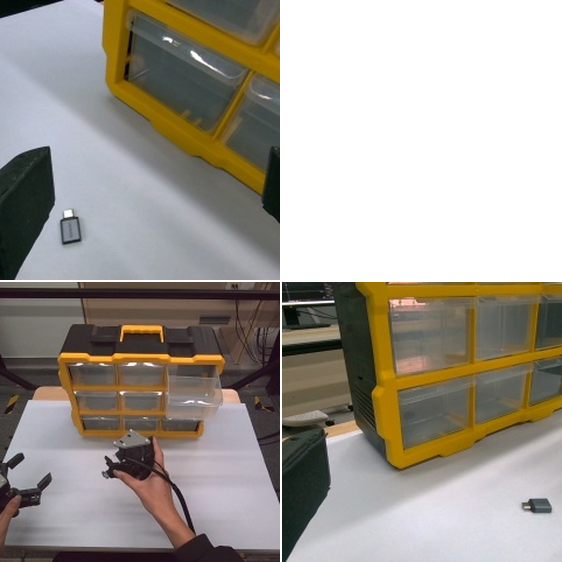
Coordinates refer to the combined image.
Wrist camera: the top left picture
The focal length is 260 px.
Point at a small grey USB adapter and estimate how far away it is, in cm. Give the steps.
Location: (69, 230)
Edges: (68, 209), (71, 242)
Size in pixels = √((71 − 68)² + (242 − 209)²) = 33 px
Physical size ≈ 2.6 cm
Depth = focal length × physical size ÷ size in pixels = 260 × 2.6 ÷ 33 = 20.5 cm
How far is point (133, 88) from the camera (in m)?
0.282
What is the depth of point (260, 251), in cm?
21.1
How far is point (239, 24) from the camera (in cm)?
17.8
